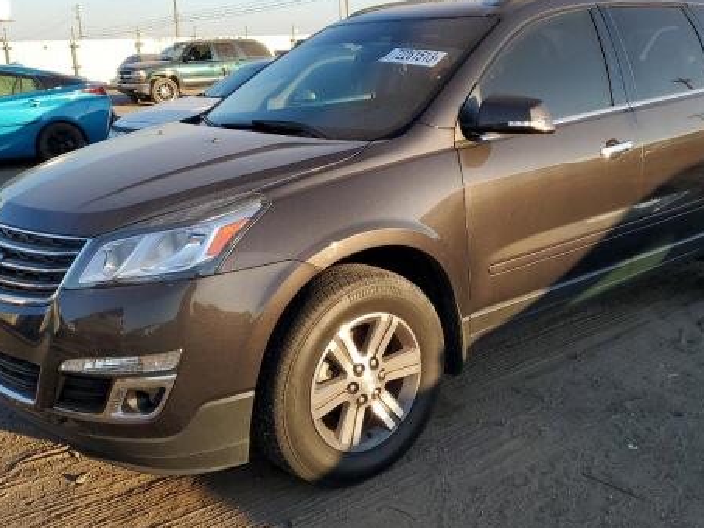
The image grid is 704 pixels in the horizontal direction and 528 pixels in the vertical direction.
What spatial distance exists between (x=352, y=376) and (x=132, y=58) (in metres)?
26.6

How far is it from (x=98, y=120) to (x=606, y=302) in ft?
28.6

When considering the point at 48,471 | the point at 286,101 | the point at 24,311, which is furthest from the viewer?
the point at 286,101

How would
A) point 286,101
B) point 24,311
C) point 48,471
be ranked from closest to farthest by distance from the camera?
1. point 24,311
2. point 48,471
3. point 286,101

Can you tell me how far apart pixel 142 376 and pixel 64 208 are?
69 cm

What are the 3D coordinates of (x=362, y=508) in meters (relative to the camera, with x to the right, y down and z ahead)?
(0.04, 0.88, 2.89)

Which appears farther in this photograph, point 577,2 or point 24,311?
point 577,2

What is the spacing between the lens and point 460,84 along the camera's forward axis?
325 cm

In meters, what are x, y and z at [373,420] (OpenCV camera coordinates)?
(0.09, 0.60, 3.08)

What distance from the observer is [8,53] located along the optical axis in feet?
126

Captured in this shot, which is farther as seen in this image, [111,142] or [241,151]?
[111,142]

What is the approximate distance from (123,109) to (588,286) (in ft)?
62.8

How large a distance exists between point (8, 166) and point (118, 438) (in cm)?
958

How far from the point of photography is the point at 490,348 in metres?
4.19

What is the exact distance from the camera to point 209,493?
3055mm

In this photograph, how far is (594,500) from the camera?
285 centimetres

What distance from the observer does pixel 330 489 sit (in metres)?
3.00

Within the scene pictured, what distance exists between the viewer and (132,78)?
22459mm

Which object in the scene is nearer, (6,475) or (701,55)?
(6,475)

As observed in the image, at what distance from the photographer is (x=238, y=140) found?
3.39 meters

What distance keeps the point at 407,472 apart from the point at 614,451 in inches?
33.1

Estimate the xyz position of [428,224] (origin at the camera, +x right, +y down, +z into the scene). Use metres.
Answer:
(0.29, -0.15, 3.03)

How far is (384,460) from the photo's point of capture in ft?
10.0
